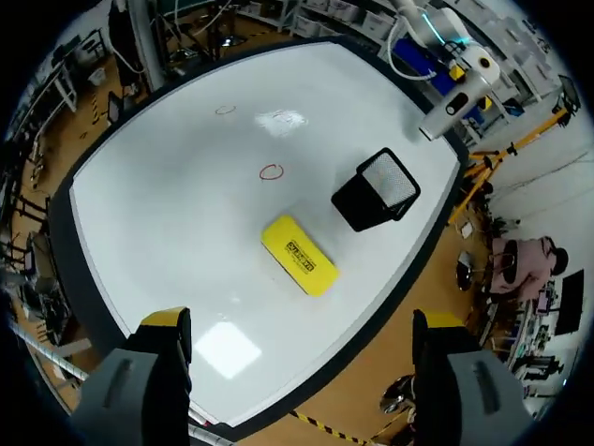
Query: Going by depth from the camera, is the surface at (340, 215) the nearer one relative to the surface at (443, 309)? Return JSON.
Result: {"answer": true}
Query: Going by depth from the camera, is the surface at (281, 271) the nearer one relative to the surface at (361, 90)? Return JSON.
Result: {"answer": true}
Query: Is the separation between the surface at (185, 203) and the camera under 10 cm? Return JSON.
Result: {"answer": false}
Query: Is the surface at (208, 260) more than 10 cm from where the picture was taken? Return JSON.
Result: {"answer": true}
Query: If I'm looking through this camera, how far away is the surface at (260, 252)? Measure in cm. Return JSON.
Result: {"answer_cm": 26.5}
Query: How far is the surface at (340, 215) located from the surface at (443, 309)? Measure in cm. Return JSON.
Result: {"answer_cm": 163.7}
